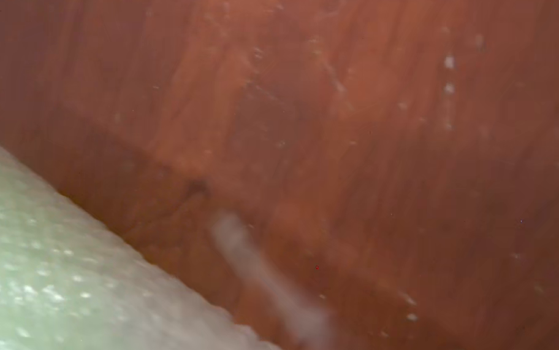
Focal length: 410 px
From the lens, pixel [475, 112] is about 14.8 cm away.
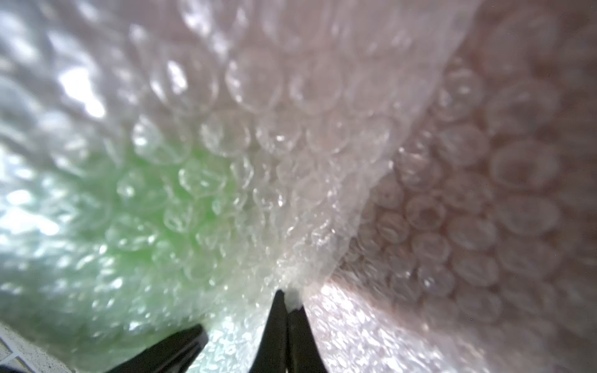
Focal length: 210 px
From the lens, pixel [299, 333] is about 6.8 cm away.
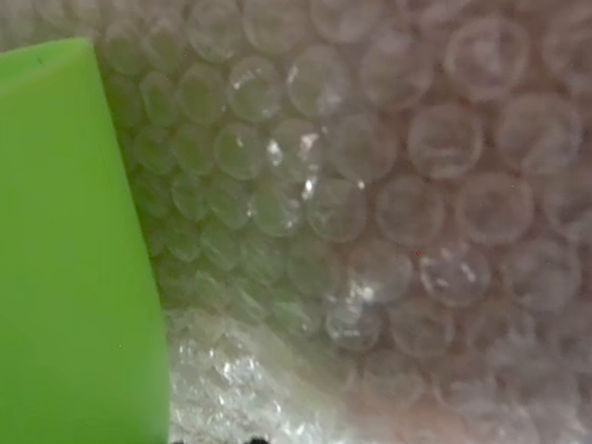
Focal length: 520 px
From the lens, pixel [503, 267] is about 7.8 cm away.
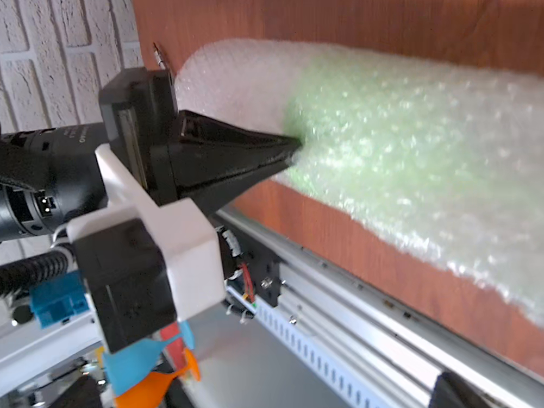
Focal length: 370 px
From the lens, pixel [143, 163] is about 17.8 cm away.
